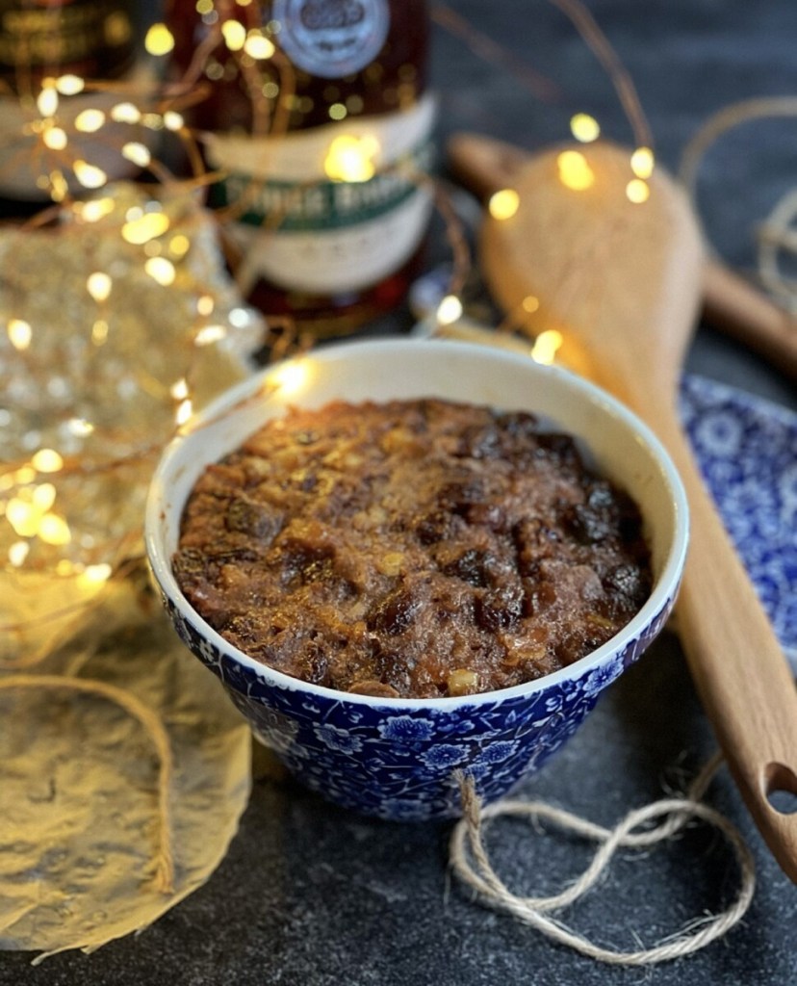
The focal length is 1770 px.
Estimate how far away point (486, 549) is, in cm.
44.8
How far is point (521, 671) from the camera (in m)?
0.420
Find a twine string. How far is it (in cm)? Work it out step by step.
Pixel: (609, 843)
Endpoints: (452, 855), (754, 878)
Size in the image = sqrt((754 - 452)^2 + (878 - 855)^2) = 303 px
Real size: about 7.7 cm
Distance = focal length * real size / size in the image = 1770 * 7.7 / 303 = 45.0 cm
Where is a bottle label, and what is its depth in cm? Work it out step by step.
Pixel: (325, 209)
Endpoints: (233, 224), (425, 181)
Size in the image = sqrt((425 - 233)^2 + (224 - 181)^2) = 197 px
Real size: about 6.8 cm
Distance = focal length * real size / size in the image = 1770 * 6.8 / 197 = 61.1 cm
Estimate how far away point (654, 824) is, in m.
0.471
